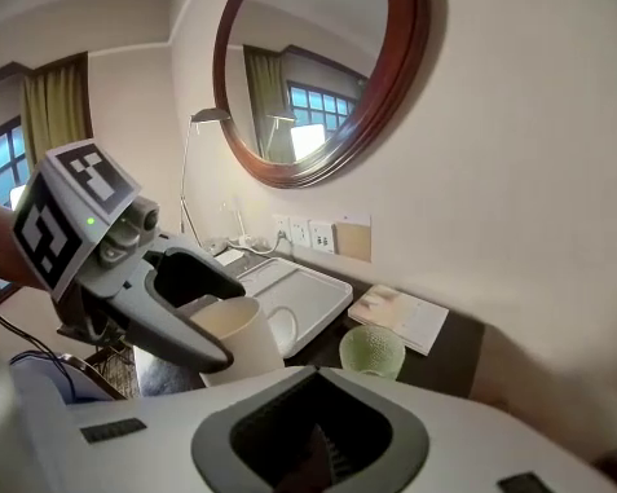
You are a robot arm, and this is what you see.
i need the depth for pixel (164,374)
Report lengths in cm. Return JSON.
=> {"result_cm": 30.2}
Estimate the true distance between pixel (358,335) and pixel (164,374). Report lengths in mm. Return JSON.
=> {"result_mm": 400}
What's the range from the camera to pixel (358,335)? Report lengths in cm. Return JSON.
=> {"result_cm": 23.9}
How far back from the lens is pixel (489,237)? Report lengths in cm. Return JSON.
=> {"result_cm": 25.7}
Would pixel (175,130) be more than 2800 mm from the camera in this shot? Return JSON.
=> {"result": false}
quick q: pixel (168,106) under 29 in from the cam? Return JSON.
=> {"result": false}
